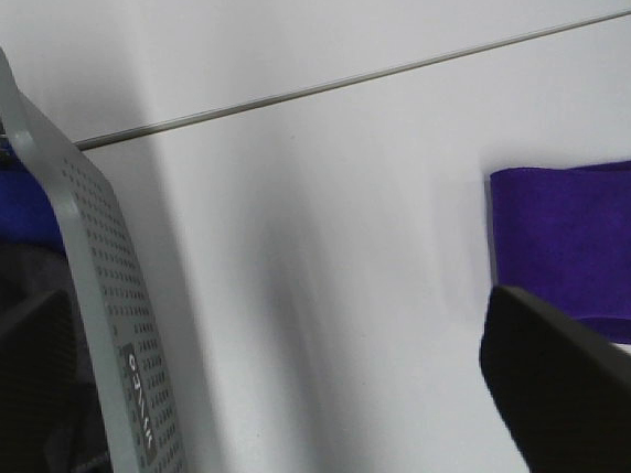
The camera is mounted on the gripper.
### How far are the fingers' ends from the grey basket near (x=94, y=275), in cm? Answer in a sentence.
I estimate 10 cm.

